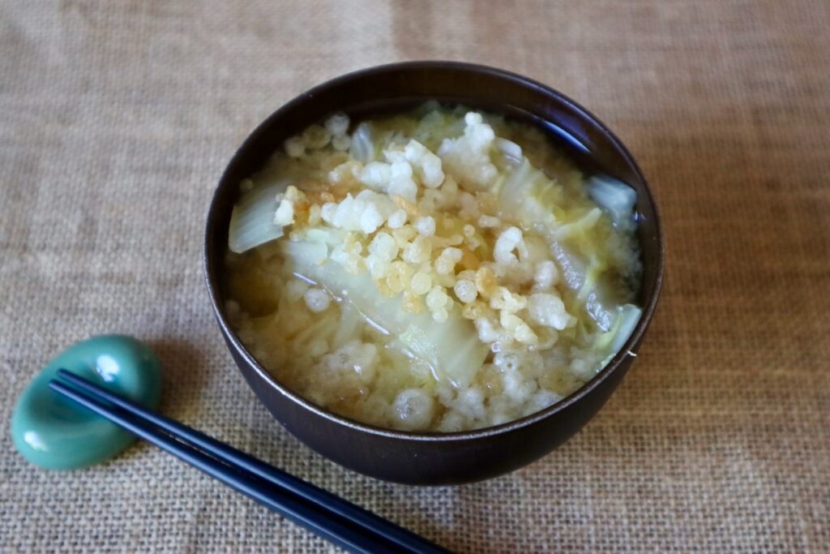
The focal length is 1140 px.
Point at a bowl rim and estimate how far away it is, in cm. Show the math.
Pixel: (438, 435)
Opposite edges: (205, 239), (660, 282)
Span in the image = sqrt((660 - 205)^2 + (282 - 239)^2) = 457 px
Actual span ≈ 11.0 cm
Depth = focal length * actual span / span in the image = 1140 * 11.0 / 457 = 27.4 cm
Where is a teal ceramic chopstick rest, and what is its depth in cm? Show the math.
Pixel: (71, 421)
Opposite edges: (23, 456), (147, 348)
Span in the image = sqrt((147 - 23)^2 + (456 - 348)^2) = 164 px
Actual span ≈ 4.6 cm
Depth = focal length * actual span / span in the image = 1140 * 4.6 / 164 = 32.0 cm
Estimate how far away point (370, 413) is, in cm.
28.4
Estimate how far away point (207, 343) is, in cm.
33.9
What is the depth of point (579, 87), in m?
0.394
